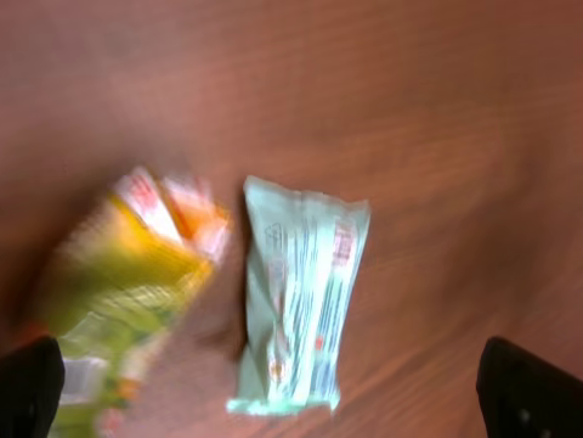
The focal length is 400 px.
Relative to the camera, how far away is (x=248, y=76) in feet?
0.703

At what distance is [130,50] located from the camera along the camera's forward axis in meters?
0.187

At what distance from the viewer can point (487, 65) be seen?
0.946 feet

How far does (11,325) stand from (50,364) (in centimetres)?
12.1

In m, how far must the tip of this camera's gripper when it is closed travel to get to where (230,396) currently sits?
0.158

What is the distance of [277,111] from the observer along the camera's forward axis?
22.4cm

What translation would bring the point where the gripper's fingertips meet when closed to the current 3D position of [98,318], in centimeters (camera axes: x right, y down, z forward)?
(-6.9, 0.5, 5.7)

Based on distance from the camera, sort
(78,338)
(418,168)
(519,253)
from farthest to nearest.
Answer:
(519,253)
(418,168)
(78,338)

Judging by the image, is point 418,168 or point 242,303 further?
point 418,168

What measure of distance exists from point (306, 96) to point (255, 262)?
0.328ft

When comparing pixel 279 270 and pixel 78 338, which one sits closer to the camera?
pixel 78 338

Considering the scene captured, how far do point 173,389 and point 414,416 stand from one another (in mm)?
188

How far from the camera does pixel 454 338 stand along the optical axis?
1.016 ft

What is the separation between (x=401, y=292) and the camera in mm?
281

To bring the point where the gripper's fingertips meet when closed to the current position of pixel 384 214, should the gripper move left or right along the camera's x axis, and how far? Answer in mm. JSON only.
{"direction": "right", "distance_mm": 68}

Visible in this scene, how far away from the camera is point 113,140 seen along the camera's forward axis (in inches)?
7.43

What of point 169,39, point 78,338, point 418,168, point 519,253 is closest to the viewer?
point 78,338

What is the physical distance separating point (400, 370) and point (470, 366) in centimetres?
7.1

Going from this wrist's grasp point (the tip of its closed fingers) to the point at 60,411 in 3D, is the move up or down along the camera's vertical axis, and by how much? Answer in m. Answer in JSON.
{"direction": "down", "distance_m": 0.042}

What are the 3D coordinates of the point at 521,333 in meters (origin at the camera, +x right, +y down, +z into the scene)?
(0.193, 0.097, 0.343)

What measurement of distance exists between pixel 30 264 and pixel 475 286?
29.8 centimetres

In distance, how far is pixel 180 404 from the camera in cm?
22.1

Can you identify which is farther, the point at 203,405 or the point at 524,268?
the point at 524,268

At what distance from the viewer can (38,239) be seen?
179mm

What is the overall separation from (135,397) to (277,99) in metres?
0.183

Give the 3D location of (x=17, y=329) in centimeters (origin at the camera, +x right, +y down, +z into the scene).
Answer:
(-13.2, 5.3, 18.0)

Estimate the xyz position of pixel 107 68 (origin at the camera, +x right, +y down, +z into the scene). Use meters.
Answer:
(-0.089, -0.072, 0.184)
